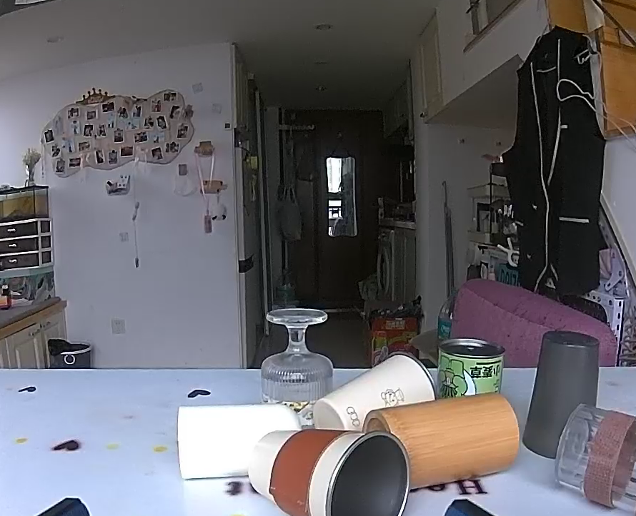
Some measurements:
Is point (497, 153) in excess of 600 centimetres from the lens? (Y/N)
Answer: N
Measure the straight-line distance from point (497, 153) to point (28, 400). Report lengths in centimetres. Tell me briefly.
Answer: Point (497, 153) and point (28, 400) sit about 254.9 centimetres from each other.
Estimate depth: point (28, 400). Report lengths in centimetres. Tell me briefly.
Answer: From the lens, point (28, 400) is about 59.9 centimetres away.
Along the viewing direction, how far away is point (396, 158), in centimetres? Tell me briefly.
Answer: Point (396, 158) appears at a camera distance of 460.7 centimetres.
